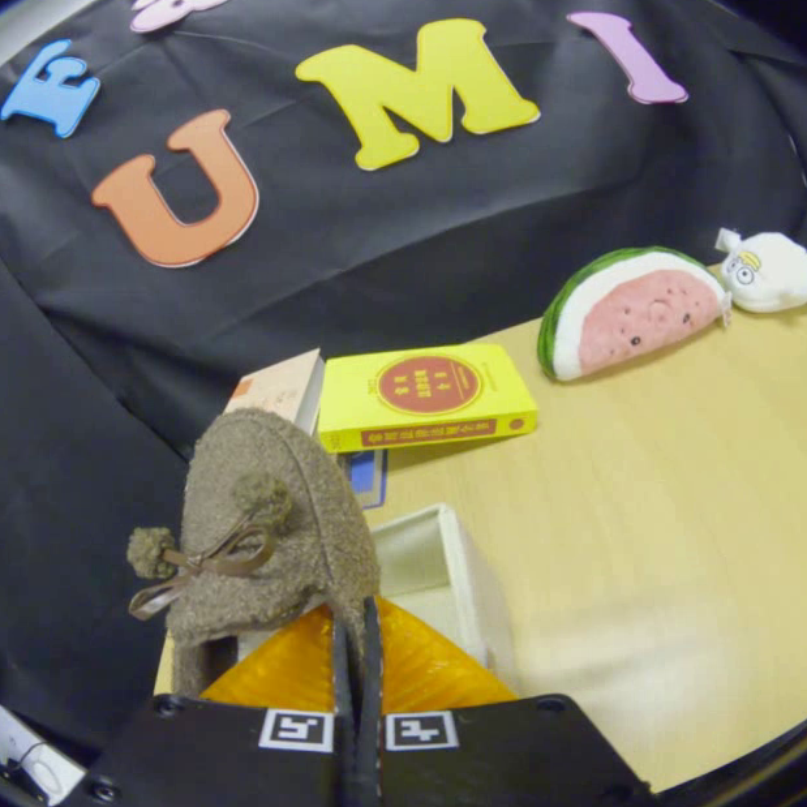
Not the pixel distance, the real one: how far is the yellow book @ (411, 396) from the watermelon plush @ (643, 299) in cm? about 34.8 centimetres
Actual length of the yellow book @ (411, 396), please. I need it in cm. about 27.0 centimetres
